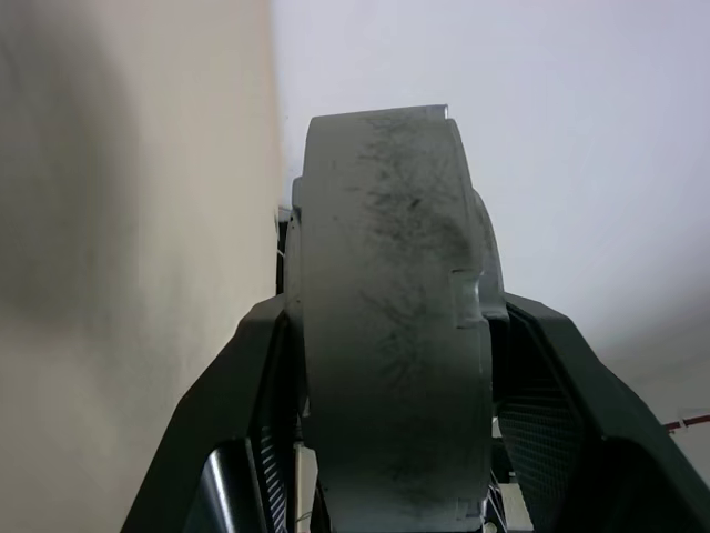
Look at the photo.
How far does the spot at pixel (367, 515) lie from the point of view of this shot?
(A) 0.038 meters
(B) 0.079 meters
=> B
How long would a straight line from the housing at (388, 334) to the spot at pixel (311, 285) be (m)?
=> 0.015 meters
What depth would a depth sensor at the camera report for the housing at (388, 334)?
(A) 0.068 meters
(B) 0.038 meters
(C) 0.022 meters
(D) 0.121 meters
=> A
Please determine how far apart the spot at pixel (443, 194) and the spot at pixel (424, 164) are. I need it in m.
=> 0.008 meters
Guess how far the spot at pixel (453, 274) is from the lens.
(A) 0.100 meters
(B) 0.070 meters
=> B
what is distance of the spot at pixel (424, 164) to the camera
(A) 0.083 meters
(B) 0.039 meters
(C) 0.018 meters
(D) 0.176 meters
=> A
please estimate depth for the spot at pixel (361, 280)
(A) 0.034 meters
(B) 0.071 meters
(C) 0.017 meters
(D) 0.008 meters
=> B
Distance from the spot at pixel (367, 515) to the spot at pixel (335, 415)?
(A) 0.041 meters
(B) 0.025 meters
=> B
